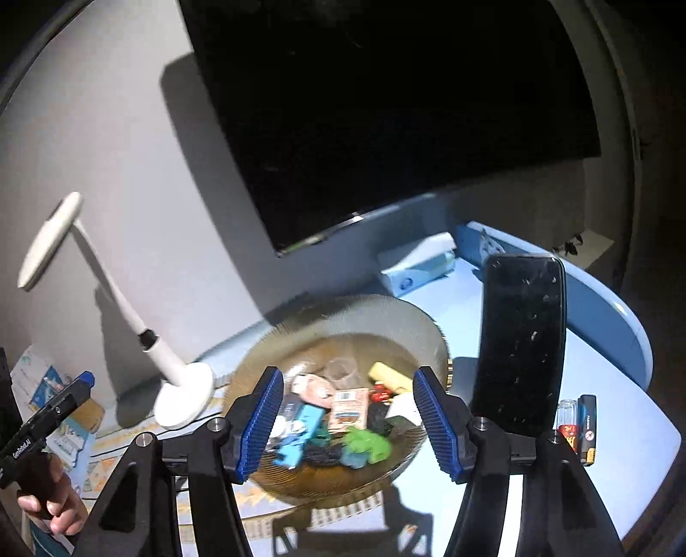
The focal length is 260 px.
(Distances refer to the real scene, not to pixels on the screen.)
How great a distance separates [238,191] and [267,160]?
122 millimetres

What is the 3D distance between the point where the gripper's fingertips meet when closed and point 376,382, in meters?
0.19

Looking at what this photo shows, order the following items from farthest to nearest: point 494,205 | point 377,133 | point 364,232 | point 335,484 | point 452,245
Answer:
point 494,205, point 364,232, point 452,245, point 377,133, point 335,484

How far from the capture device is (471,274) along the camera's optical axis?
451mm

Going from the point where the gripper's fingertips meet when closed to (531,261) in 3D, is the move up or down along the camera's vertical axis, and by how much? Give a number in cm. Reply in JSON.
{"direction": "up", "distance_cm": 7.3}

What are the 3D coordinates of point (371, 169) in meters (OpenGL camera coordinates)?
(0.034, 0.185, -0.330)

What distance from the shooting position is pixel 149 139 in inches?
11.21

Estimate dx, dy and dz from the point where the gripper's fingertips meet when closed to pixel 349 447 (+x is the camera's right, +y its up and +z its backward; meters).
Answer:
(0.002, -0.104, -0.101)

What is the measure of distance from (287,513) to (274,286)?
0.38 meters

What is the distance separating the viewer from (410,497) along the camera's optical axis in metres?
0.20

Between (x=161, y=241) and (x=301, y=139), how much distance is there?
0.982 feet

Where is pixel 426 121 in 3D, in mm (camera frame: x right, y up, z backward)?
(119, 270, -311)

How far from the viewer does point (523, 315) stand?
0.606 feet

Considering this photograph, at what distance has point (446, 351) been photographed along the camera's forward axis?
0.796 feet

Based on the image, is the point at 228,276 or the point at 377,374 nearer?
the point at 377,374

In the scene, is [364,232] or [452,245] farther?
[364,232]

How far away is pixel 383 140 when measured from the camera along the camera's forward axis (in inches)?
12.37

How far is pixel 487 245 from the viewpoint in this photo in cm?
39.5

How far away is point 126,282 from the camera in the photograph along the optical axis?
0.38 meters

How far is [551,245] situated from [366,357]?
763 millimetres

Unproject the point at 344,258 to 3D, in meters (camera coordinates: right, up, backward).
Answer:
(-0.003, 0.085, -0.496)

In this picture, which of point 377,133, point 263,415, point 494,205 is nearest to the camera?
point 263,415

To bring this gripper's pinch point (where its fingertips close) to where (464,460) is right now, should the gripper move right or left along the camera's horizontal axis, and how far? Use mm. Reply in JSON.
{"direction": "right", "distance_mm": 33}

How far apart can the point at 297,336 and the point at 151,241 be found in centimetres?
31.8

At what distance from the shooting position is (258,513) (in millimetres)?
217

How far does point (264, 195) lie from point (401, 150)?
0.20 metres

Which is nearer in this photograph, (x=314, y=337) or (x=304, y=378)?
(x=304, y=378)
